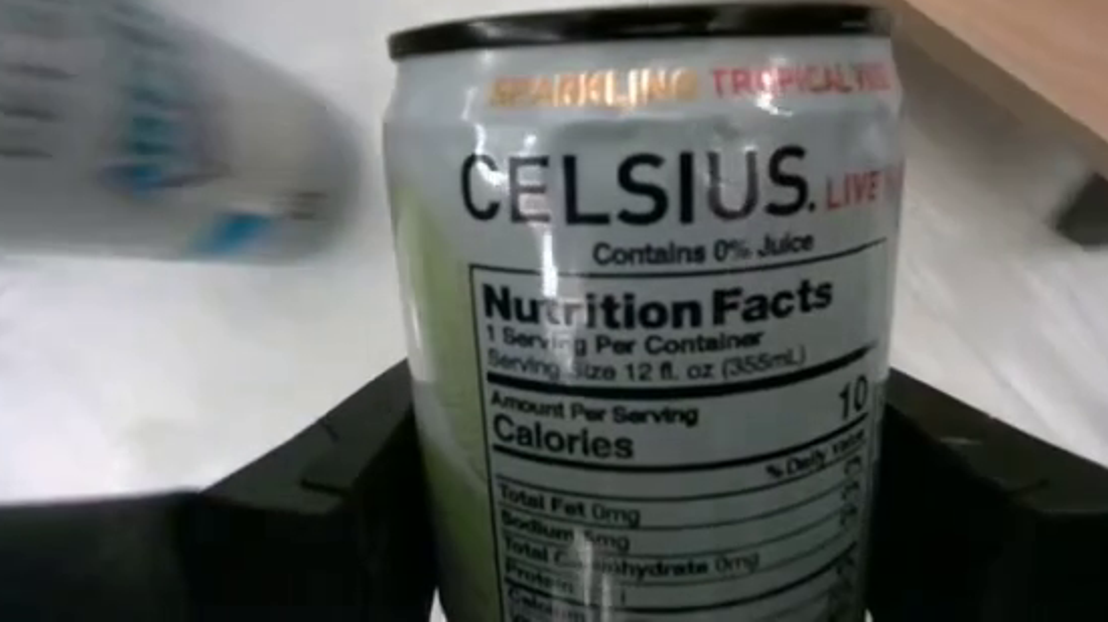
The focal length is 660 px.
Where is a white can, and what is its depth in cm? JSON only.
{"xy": [137, 145], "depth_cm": 12.7}
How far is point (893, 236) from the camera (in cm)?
6.7
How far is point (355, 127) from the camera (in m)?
0.198
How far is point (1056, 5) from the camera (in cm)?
13.3
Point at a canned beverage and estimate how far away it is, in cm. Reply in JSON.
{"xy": [645, 151], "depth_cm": 5.4}
